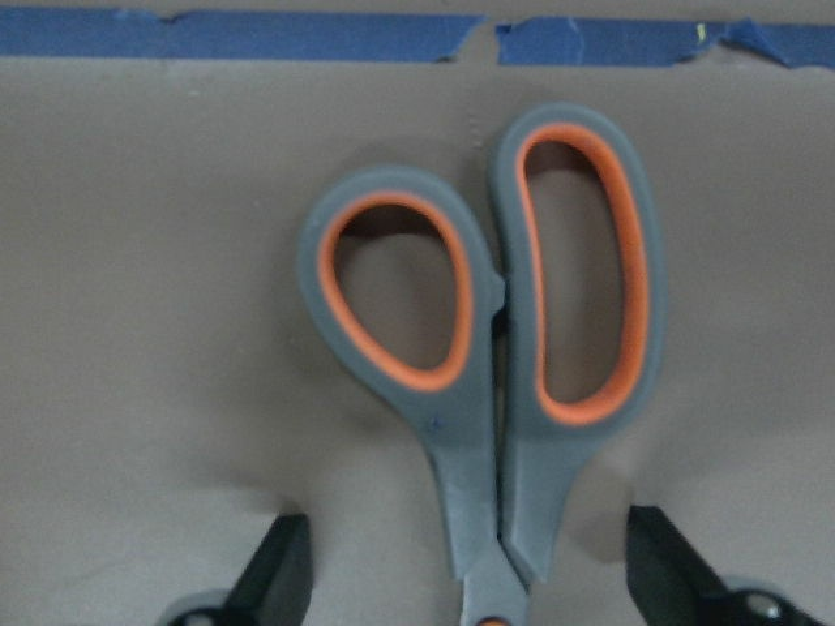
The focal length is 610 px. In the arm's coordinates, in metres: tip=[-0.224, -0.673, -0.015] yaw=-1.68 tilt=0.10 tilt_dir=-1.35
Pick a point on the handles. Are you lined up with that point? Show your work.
Handles: pixel (472, 496)
Where the gripper would land: (464, 531)
Error right in the image ≈ -0.001 m
Error up in the image ≈ 0.019 m
Image right, in the arm's axes = (cos(yaw), sin(yaw)) = (cos(-1.68), sin(-1.68)) = (-0.109, -0.994)
Image up, in the arm's axes = (-sin(yaw), cos(yaw)) = (0.994, -0.109)
Move = error right × image right + error up × image up = -0.001 × (-0.109, -0.994) + 0.019 × (0.994, -0.109) = (0.019, -0.001) m
Target = tip + move = (-0.224, -0.673) + (0.019, -0.001) = (-0.205, -0.674) m
Length of the move = √(0.019² + (-0.001)²) = 0.019 m
Lined up (within 0.02 m)? 0.019 < 0.02, so yes
